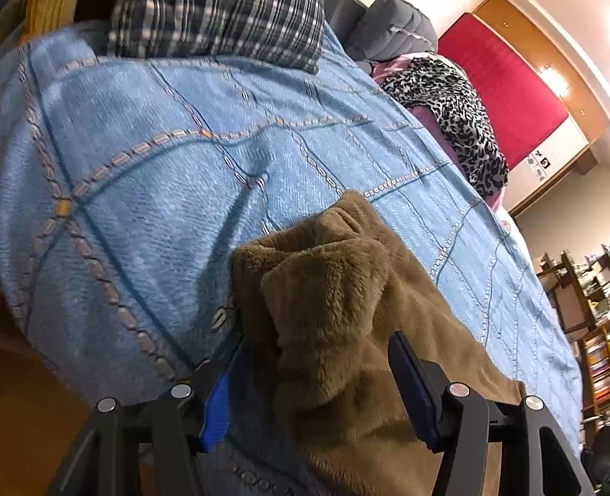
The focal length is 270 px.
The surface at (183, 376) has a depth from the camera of 11.5 cm.
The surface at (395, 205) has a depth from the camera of 35.9 cm.
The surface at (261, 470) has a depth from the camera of 10.9 cm.
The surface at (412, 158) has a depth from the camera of 51.7 cm.
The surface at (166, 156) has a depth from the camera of 16.0 cm.
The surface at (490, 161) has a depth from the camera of 87.7 cm.
